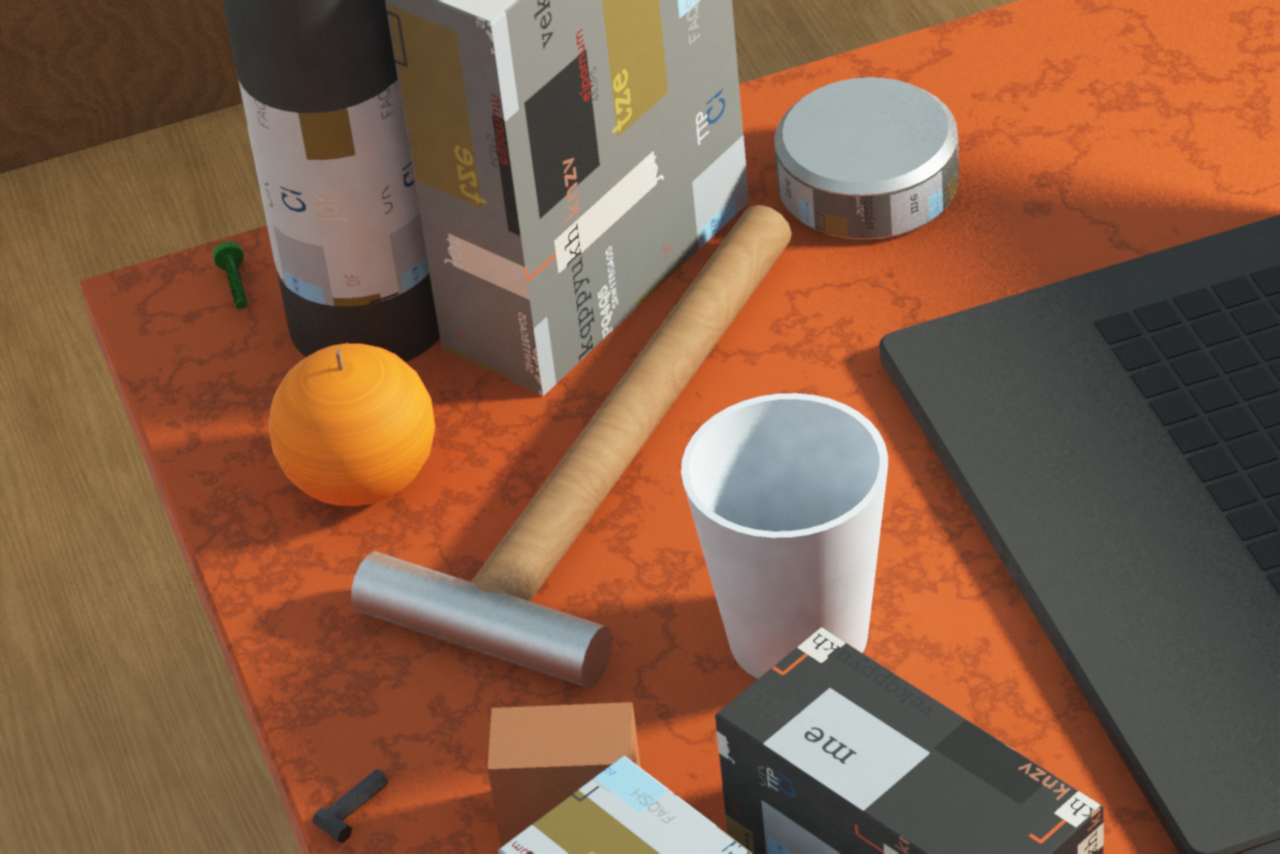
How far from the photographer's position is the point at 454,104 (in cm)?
157.7

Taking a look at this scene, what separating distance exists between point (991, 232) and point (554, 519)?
278 mm

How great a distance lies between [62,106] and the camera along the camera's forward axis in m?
3.289

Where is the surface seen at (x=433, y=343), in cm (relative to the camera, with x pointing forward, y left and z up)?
(170.2, 9.4, 3.8)

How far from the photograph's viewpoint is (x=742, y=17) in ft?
11.121

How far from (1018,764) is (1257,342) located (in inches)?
12.87

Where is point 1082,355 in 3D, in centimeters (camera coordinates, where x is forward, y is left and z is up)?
(164.3, -19.4, 3.1)

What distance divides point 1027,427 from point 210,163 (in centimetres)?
179.0

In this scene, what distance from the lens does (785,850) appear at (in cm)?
143.7

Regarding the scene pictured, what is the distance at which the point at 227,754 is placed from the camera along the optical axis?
2788 mm

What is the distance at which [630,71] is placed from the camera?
1.628 meters

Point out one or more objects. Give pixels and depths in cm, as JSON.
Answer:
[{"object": "cup", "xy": [787, 490], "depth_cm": 153.8}, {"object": "block", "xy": [552, 756], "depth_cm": 145.1}]

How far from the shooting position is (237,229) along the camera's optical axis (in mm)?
3232

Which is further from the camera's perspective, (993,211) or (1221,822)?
(993,211)

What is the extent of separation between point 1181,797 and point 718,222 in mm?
410

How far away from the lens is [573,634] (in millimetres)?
1526

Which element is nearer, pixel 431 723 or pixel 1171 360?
pixel 431 723

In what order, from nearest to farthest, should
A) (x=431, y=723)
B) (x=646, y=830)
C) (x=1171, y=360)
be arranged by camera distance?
1. (x=646, y=830)
2. (x=431, y=723)
3. (x=1171, y=360)
